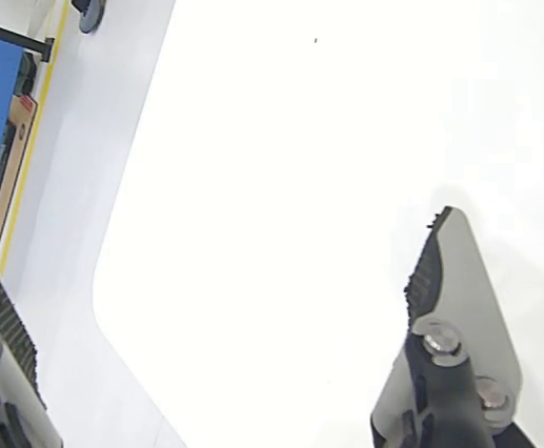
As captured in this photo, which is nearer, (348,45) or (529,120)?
(529,120)

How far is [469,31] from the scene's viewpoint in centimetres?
24.7

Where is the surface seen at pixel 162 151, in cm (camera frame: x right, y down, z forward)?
(-9.2, -6.0, 41.8)

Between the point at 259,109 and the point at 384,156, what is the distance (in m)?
0.107

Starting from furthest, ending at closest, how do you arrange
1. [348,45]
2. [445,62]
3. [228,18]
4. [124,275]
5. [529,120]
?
[124,275]
[228,18]
[348,45]
[445,62]
[529,120]

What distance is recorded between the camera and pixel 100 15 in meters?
2.142

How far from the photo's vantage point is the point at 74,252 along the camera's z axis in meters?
2.049

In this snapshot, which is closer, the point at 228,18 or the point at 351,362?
the point at 351,362

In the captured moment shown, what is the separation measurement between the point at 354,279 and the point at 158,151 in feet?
0.727

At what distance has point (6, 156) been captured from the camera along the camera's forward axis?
8.669 feet

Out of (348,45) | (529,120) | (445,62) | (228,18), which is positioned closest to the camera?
(529,120)

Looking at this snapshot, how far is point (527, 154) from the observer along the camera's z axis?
22.3 centimetres

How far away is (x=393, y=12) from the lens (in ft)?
0.916

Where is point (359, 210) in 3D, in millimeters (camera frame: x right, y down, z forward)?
(47, -7, 279)

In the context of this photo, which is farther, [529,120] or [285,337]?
[285,337]

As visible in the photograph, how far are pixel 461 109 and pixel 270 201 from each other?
5.03 inches

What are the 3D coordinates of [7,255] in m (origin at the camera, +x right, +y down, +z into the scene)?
(-1.437, 0.172, 2.630)

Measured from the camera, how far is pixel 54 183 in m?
2.287

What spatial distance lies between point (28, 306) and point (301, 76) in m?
2.377

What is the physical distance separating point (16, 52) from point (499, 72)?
2815mm

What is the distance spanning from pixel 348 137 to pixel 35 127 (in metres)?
2.667

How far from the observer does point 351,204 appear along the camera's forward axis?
0.283 meters

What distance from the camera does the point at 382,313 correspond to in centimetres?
26.3
